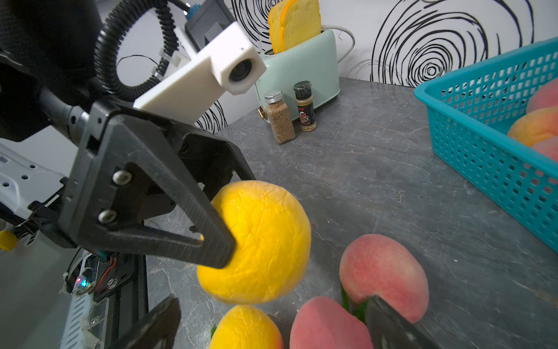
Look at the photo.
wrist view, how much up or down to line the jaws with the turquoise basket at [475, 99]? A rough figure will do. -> In the eye-in-hand camera, the up/down gap between the gripper's aim and the turquoise basket at [475, 99] is 48 millimetres up.
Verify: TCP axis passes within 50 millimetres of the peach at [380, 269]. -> no
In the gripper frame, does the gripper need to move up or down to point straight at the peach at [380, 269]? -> In the tool frame, pointing straight at the peach at [380, 269] requires the gripper to move down.
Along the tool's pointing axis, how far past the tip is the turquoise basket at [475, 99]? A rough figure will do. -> The axial distance from the jaws to the turquoise basket at [475, 99] is 268 millimetres.
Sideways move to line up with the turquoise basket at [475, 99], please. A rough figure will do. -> Measured left/right from the fingertips, the turquoise basket at [475, 99] sits 322 millimetres to the right.
